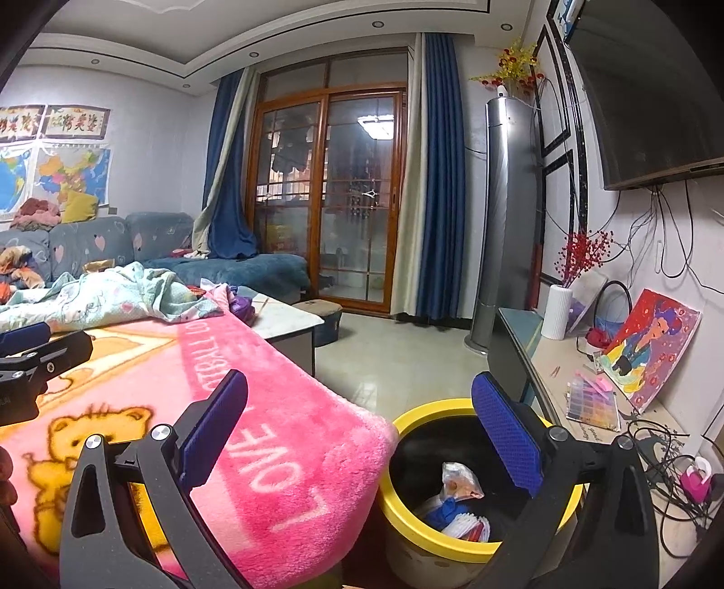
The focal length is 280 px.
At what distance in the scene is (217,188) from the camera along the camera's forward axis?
2.348m

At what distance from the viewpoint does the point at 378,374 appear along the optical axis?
1.487m

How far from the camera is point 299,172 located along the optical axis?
260.2 centimetres

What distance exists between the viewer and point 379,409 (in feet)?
3.844

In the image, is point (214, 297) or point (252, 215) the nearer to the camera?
point (214, 297)

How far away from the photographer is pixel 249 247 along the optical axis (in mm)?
2508

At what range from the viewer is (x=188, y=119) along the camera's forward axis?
8.657ft

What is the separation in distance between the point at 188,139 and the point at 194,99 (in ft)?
2.165

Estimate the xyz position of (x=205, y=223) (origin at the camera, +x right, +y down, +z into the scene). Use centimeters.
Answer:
(-151.1, -72.2, 235.8)

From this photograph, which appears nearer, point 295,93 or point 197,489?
point 197,489

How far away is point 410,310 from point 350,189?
4.209 feet

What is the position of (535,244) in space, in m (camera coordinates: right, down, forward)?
(1.220, -0.367, 1.630)

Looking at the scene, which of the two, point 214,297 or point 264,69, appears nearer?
point 214,297

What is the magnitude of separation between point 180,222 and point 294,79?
2099 millimetres

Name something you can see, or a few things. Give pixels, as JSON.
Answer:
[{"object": "bin", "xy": [475, 544]}]

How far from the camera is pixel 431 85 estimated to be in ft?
5.604

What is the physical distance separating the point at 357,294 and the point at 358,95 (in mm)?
2014

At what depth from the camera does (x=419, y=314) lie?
214.6 centimetres
